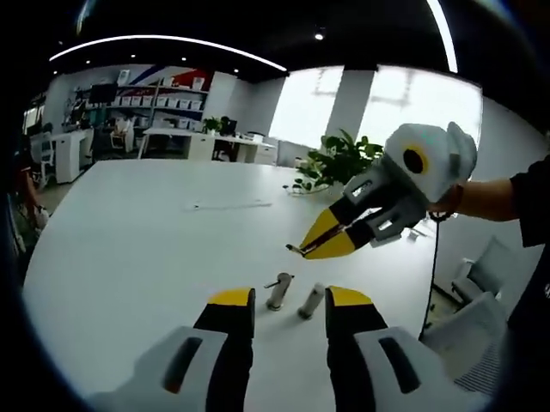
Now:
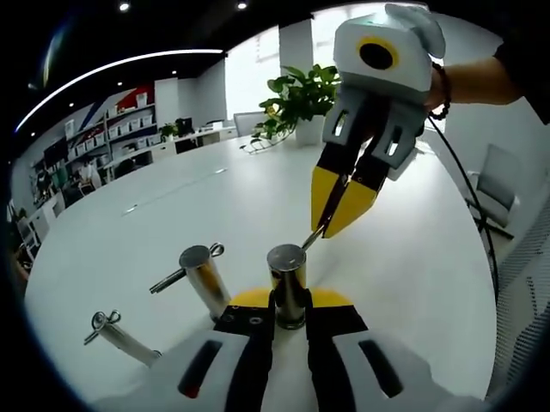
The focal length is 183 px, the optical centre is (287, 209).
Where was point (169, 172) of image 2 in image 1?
[221, 184]
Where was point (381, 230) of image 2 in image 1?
[361, 288]
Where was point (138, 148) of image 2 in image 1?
[178, 126]
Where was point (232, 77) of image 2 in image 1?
[286, 99]
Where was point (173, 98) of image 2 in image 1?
[226, 94]
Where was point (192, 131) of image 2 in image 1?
[233, 134]
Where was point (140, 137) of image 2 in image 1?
[183, 117]
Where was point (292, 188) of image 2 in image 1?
hidden
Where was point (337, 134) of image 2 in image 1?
moved
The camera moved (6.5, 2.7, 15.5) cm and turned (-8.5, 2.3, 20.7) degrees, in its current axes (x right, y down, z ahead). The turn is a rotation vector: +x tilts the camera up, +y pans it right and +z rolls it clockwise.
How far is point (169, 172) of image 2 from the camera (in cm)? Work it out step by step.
Match in image 1: (221, 184)
Lens distortion: too large to triangulate
Depth ≈ 50.5 cm
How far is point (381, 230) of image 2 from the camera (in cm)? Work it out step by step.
Match in image 1: (361, 288)
Lens distortion: too large to triangulate
Depth ≈ 20.5 cm
